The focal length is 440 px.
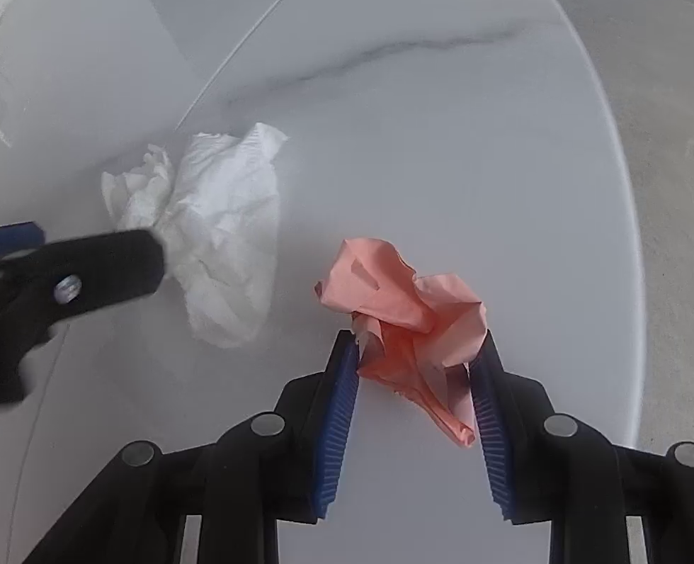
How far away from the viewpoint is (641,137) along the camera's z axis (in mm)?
930

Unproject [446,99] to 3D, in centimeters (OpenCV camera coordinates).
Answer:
(4.3, -8.1, 17.9)

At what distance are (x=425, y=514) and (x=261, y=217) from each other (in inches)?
4.70

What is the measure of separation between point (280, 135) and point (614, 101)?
3.957ft

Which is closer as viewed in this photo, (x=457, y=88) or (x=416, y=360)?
(x=416, y=360)

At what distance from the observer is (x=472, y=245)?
152 mm

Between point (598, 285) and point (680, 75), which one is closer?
point (598, 285)

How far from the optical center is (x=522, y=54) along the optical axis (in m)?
0.180

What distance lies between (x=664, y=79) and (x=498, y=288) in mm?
1374

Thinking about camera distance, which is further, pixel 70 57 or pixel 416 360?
pixel 70 57

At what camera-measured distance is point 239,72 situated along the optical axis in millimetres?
221

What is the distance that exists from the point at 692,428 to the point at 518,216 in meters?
0.909

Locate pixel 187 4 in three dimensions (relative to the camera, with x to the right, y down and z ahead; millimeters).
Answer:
(-135, -210, 277)

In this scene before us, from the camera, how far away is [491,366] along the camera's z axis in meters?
0.098

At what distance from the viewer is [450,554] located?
0.117 meters

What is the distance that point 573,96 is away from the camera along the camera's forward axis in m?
0.164

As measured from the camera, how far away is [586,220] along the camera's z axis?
5.66 inches
